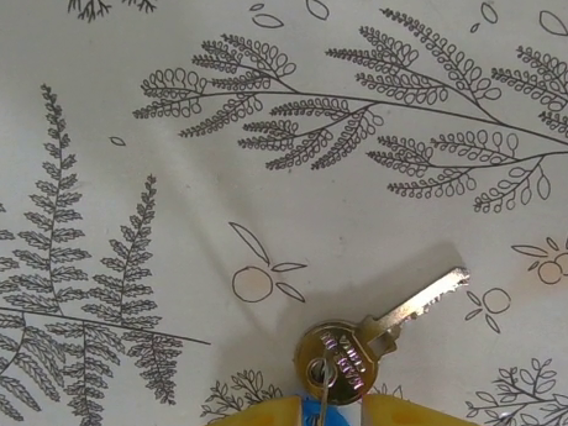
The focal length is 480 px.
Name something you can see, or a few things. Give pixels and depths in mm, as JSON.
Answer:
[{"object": "key", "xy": [355, 358], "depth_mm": 99}]

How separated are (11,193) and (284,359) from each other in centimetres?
6.8

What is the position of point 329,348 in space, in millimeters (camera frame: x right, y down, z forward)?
(10, 29, 100)

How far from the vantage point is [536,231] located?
0.10 m

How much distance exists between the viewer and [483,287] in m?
0.10

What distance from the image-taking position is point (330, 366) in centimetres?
10.0

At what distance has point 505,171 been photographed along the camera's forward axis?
0.10 m

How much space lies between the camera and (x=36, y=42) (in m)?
0.10

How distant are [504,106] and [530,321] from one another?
4.6 centimetres

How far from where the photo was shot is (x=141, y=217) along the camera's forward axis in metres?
0.10

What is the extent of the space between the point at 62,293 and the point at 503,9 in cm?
11.0

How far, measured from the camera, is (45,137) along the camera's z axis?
105 millimetres

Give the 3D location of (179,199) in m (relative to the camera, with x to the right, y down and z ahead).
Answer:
(-0.022, -0.003, 0.104)

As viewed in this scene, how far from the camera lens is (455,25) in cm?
9.6
